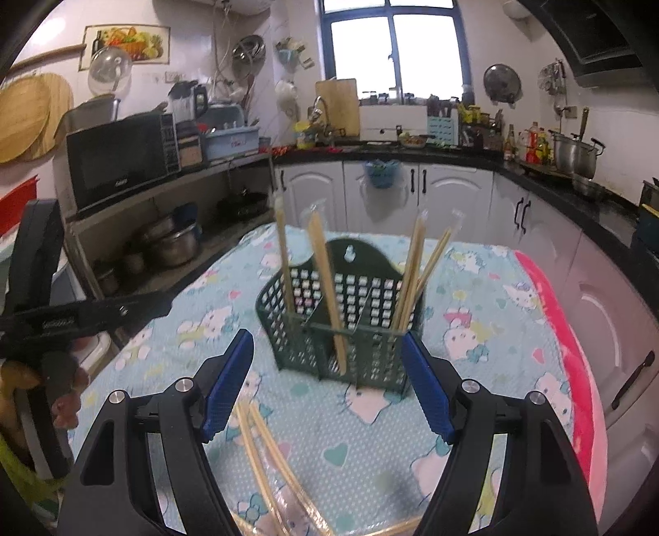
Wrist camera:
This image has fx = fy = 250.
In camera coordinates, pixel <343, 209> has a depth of 1.438m.
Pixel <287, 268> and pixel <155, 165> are 0.792m apart.
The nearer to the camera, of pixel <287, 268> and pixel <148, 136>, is pixel <287, 268>.
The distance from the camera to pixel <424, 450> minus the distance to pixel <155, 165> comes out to -0.502m.
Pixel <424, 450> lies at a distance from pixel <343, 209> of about 1.351m.
